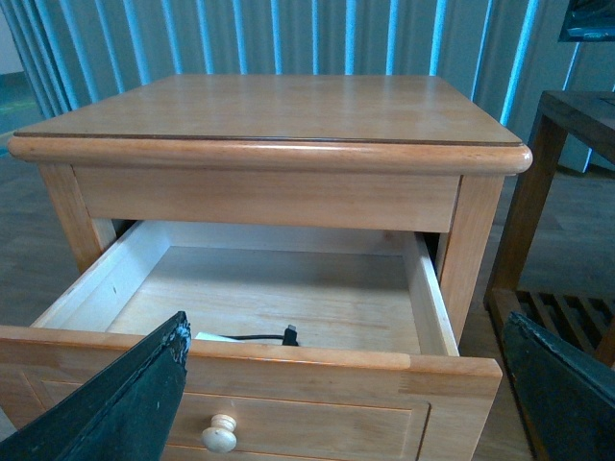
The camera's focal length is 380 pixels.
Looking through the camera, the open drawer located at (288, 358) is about 0.243 metres away.
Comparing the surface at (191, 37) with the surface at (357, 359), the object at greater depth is the surface at (191, 37).
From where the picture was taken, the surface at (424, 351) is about 0.365 metres away.
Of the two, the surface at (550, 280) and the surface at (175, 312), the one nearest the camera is the surface at (175, 312).
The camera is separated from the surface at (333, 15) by 1.388 metres.
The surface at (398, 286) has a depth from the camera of 0.465 metres.
